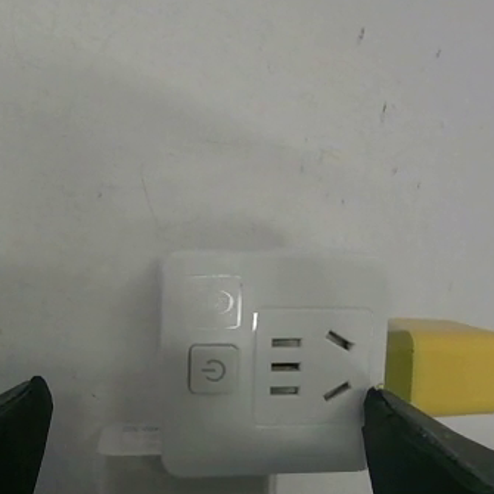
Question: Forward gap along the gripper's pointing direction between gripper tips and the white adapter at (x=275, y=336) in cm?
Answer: 1

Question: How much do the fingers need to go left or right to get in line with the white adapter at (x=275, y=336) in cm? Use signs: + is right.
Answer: 2

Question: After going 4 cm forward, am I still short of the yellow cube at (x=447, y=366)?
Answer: Nope

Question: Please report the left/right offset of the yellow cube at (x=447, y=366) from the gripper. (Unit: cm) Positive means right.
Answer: 7

